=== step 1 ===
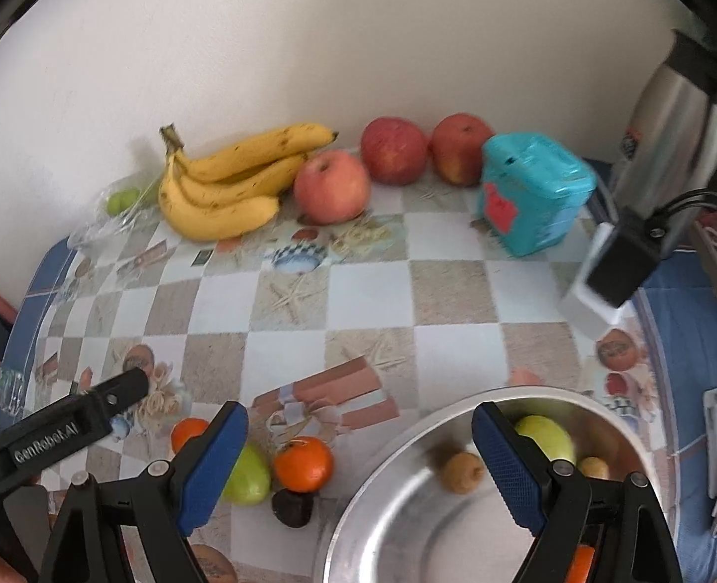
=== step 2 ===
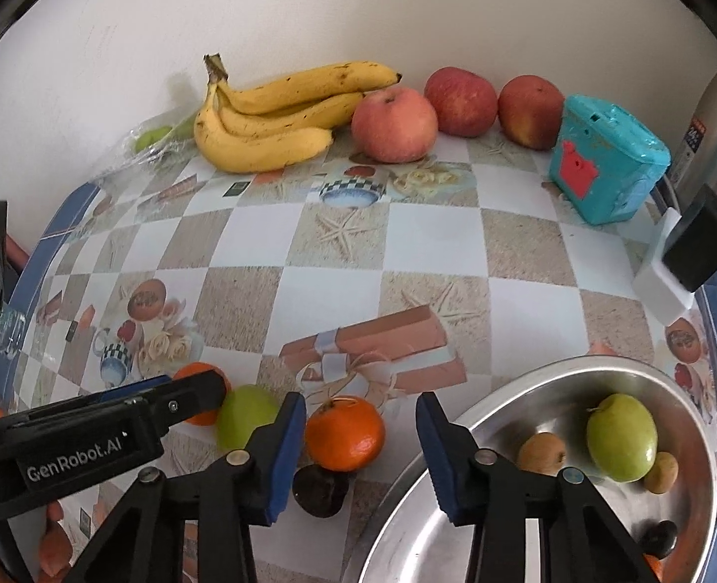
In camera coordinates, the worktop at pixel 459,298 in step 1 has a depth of 22.8 centimetres.
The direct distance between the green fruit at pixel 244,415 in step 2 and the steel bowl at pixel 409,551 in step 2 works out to 10.2 centimetres.
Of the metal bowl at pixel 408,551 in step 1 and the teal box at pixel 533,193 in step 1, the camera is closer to the metal bowl.
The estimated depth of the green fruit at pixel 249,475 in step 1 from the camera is 14.9 centimetres.
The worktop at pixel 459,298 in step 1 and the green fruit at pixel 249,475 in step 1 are 19.3 centimetres apart.
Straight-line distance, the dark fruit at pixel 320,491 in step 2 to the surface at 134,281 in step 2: 24.6 centimetres.
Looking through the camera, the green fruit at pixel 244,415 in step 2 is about 12.5 centimetres away.
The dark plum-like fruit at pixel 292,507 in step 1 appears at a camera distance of 14.7 centimetres.
